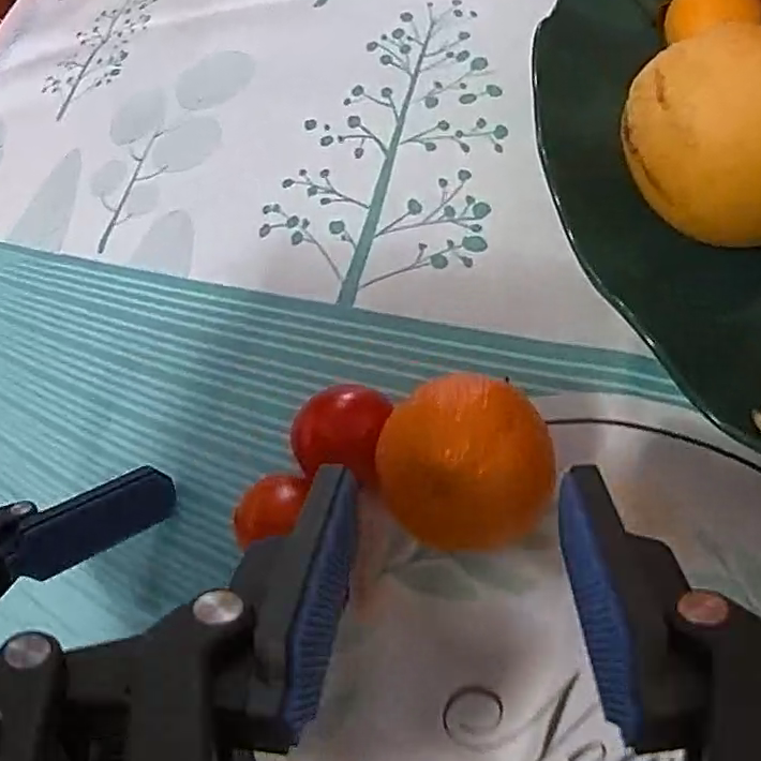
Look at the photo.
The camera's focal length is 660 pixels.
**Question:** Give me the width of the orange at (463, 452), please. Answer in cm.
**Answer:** About 3.8 centimetres

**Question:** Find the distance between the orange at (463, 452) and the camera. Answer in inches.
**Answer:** About 5.3 inches

